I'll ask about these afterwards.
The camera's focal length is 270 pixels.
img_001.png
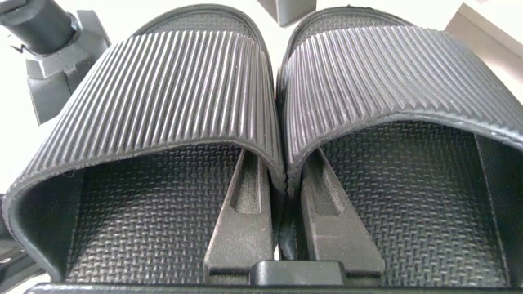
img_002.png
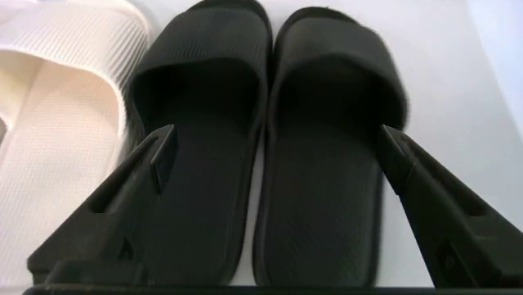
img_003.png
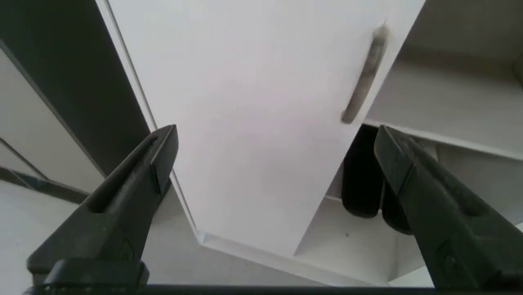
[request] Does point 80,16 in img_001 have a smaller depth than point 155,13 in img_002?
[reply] No.
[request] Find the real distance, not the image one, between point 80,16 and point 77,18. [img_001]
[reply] 0.6 centimeters.
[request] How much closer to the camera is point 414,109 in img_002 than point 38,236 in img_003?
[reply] 58.4 centimeters.
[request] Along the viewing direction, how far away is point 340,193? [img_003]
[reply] 58.1 centimeters.
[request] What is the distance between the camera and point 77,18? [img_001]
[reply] 36.7 centimeters.
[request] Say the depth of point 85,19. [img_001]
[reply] 37.1 centimeters.
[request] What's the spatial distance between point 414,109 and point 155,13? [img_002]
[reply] 28.0 centimeters.
